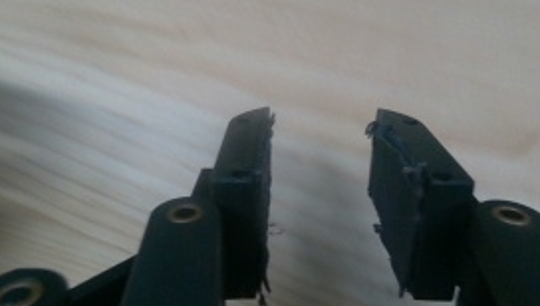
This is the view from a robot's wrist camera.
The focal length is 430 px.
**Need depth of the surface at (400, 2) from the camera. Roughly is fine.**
20 cm

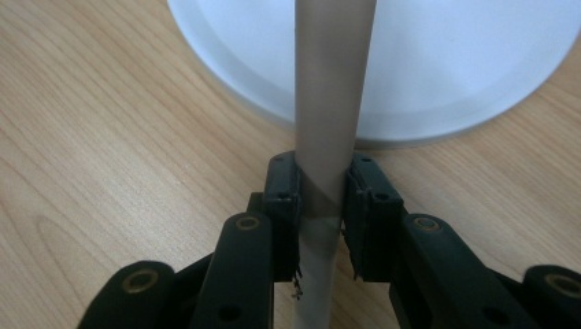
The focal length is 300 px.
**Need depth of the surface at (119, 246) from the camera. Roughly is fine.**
13 cm

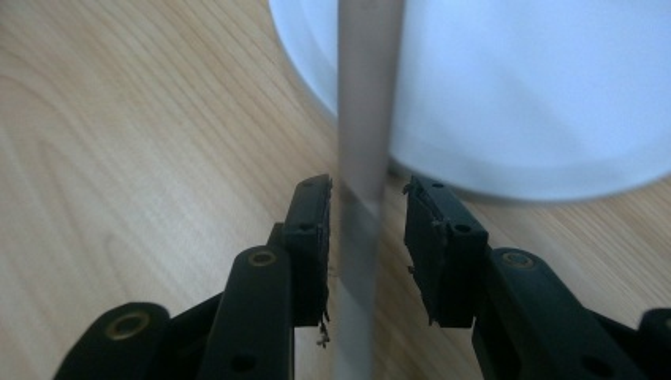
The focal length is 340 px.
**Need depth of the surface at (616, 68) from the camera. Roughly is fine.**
13 cm

